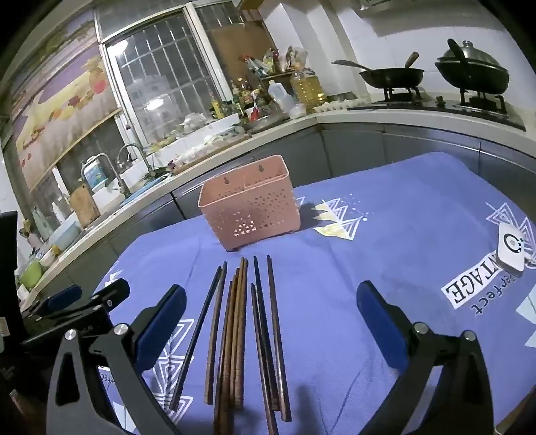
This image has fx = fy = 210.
Edge to edge, the pink basket spans 0.157 m.
Taking depth into account, the pink basket at pixel (248,204) and the long dark stick at pixel (190,348) are 0.241 m apart.
From the lens, the long dark stick at pixel (190,348) is about 0.232 m away.
